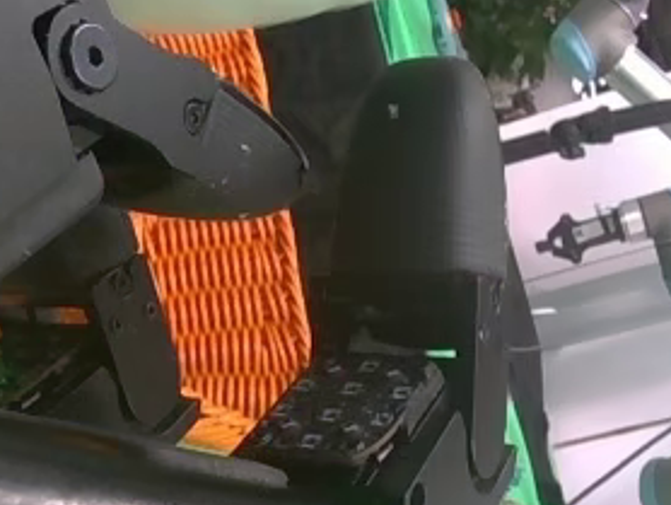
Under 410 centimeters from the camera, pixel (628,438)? yes
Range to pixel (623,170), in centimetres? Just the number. 207.5
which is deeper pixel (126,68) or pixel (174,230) pixel (174,230)
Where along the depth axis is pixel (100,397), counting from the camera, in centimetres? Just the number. 14.1
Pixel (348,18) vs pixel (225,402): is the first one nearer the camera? no
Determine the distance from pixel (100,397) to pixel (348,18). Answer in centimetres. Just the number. 96.3
